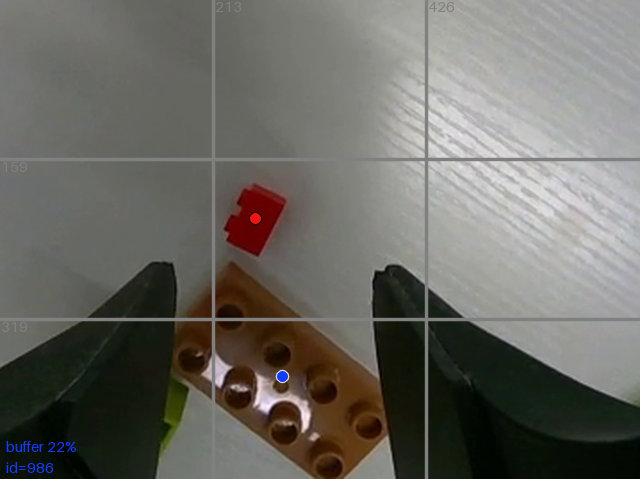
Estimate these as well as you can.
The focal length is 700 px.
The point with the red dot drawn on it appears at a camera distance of 18.4 cm.
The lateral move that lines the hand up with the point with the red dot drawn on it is 0.5 cm left.
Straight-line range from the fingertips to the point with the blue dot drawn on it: 5.2 cm.
